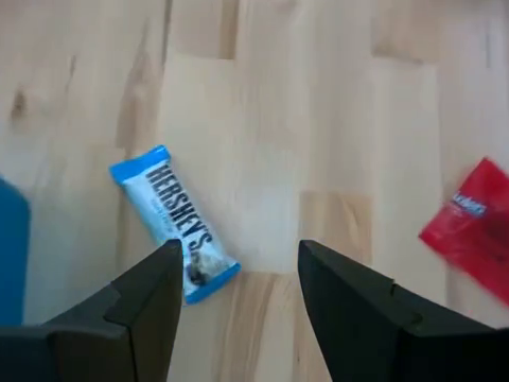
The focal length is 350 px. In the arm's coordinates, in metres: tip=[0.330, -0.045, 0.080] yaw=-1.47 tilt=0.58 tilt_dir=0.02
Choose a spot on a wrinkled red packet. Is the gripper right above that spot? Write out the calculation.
Wrinkled red packet: at (487, 229)
Spot straight below the gripper: (223, 262)
Offset right in the image ≈ 0.150 m
Offset up in the image ≈ 0.017 m
Image right, in the arm's axes = (cos(yaw), sin(yaw)) = (cos(-1.47), sin(-1.47)) = (0.101, -0.995)
Image up, in the arm's axes = (-sin(yaw), cos(yaw)) = (0.995, 0.101)
Move = offset right · image right + offset up · image up = 0.150 · (0.101, -0.995) + 0.017 · (0.995, 0.101) = (0.032, -0.148) m
Goal = tip + move = (0.330, -0.045) + (0.032, -0.148) = (0.362, -0.193) m
Distance to move = √(0.032² + (-0.148)²) = 0.151 m
Lined up (within 0.02 m)? 0.151 ≥ 0.02, so no
